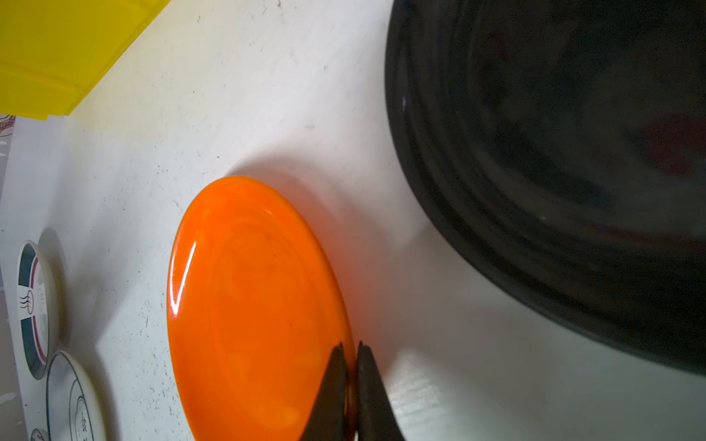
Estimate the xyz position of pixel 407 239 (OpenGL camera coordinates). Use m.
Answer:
(0.022, -0.008, -0.097)

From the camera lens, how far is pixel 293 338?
12.2 centimetres

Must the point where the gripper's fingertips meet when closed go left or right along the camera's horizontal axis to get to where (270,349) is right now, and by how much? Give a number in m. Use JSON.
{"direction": "left", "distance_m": 0.042}

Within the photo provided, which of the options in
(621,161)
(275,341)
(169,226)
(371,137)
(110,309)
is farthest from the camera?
(110,309)

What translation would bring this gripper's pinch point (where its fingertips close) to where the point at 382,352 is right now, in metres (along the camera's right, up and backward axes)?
(0.014, -0.003, -0.010)

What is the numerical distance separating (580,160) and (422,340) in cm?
7.5

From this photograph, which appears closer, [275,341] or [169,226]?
[275,341]

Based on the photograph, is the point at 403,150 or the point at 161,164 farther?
the point at 161,164

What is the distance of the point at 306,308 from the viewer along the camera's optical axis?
11.6 centimetres

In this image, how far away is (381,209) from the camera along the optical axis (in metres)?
0.10

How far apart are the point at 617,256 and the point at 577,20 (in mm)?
62

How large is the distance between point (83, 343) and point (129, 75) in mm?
297

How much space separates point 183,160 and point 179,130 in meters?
0.02

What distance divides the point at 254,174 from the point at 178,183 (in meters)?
0.08

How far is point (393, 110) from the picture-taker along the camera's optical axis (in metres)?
0.09

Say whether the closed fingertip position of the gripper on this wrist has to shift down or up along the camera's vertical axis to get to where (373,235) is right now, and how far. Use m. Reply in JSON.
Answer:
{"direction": "up", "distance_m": 0.043}

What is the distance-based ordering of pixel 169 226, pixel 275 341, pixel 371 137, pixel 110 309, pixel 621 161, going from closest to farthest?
pixel 621 161 → pixel 371 137 → pixel 275 341 → pixel 169 226 → pixel 110 309

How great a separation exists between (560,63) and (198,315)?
0.21 m

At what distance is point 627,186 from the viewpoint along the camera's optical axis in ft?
0.21

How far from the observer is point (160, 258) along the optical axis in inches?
7.84

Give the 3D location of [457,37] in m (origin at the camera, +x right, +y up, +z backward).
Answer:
(0.035, 0.055, -0.081)

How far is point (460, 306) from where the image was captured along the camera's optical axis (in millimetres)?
89

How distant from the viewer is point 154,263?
0.671 ft

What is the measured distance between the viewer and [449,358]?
91 millimetres

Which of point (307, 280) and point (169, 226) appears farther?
point (169, 226)

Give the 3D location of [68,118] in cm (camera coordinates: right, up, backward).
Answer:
(-34.6, 11.2, -30.3)

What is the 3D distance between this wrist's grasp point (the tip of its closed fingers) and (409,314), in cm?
2.8
